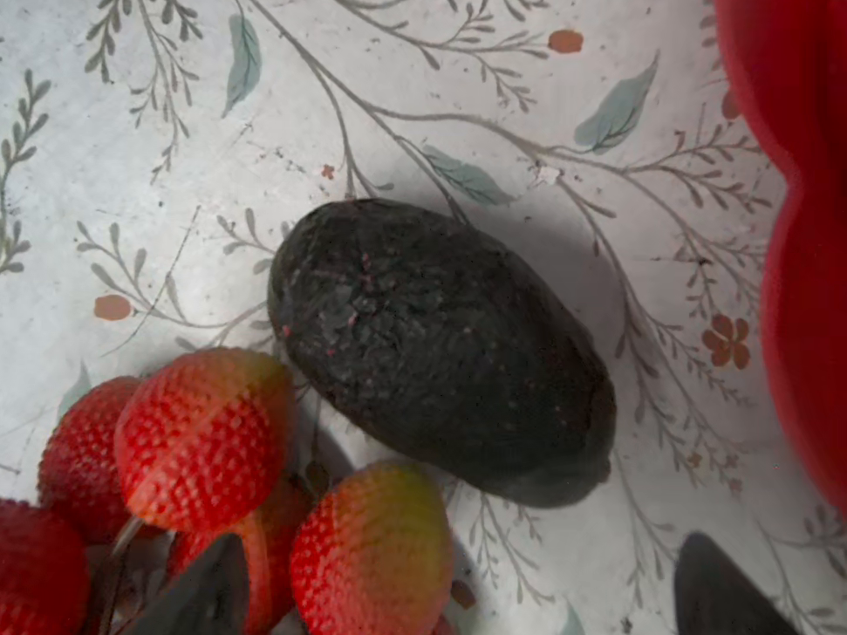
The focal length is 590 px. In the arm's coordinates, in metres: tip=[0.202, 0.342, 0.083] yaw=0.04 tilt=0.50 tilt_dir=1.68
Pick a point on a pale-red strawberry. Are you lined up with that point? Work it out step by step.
Pale-red strawberry: pixel (374, 542)
Spot straight below the gripper: (464, 485)
Gap right in the picture ≈ -0.019 m
Gap up in the picture ≈ -0.008 m
Picture right, in the arm's axes = (cos(yaw), sin(yaw)) = (cos(0.04), sin(0.04)) = (0.999, 0.040)
Picture up, in the arm's axes = (-sin(yaw), cos(yaw)) = (-0.040, 0.999)
Move = gap right × picture right + gap up × picture up = -0.019 × (0.999, 0.040) + (-0.008) × (-0.040, 0.999) = (-0.019, -0.009) m
Goal = tip + move = (0.202, 0.342) + (-0.019, -0.009) = (0.183, 0.333) m
Length of the move = √((-0.019)² + (-0.009)²) = 0.021 m
Lined up (within 0.02 m)? 0.021 ≥ 0.02, so no
